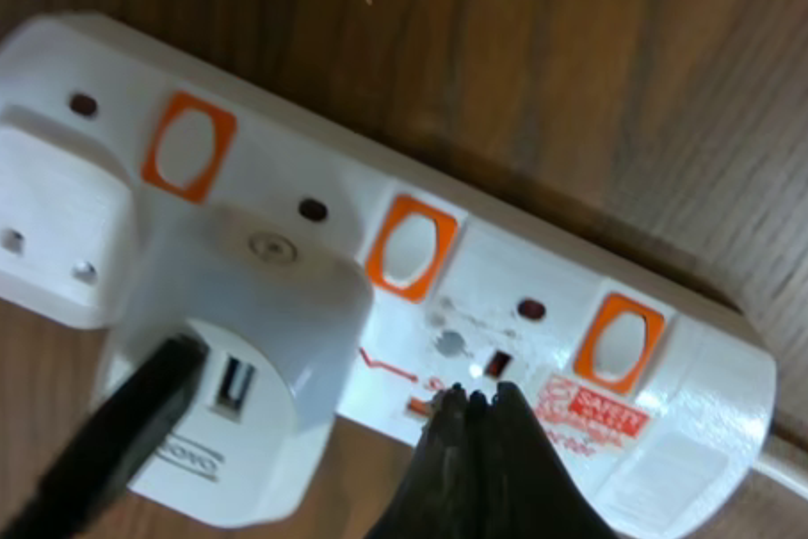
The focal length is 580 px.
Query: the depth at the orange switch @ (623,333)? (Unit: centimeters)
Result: 13.4
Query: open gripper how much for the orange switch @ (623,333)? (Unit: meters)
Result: 0.016
